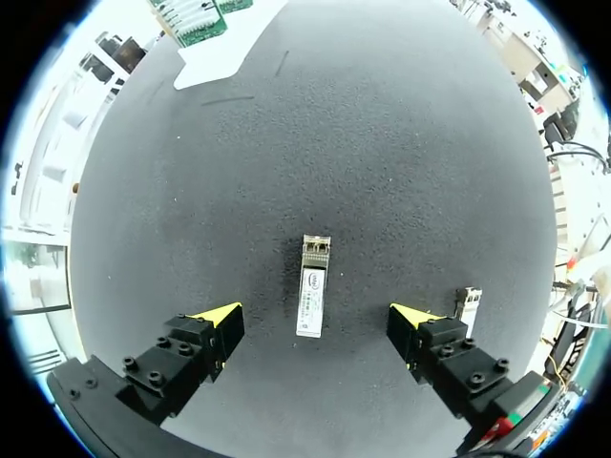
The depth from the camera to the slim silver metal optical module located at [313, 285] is 10.3 centimetres.
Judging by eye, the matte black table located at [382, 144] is 11.7 centimetres from the camera.
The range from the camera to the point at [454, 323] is 6.4 centimetres.
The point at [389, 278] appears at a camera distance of 10.9 centimetres.
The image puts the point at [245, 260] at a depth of 11.5 centimetres.
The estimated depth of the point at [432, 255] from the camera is 10.9 centimetres.
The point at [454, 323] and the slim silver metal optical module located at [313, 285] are 7.3 centimetres apart.
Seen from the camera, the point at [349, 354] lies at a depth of 10.6 centimetres.
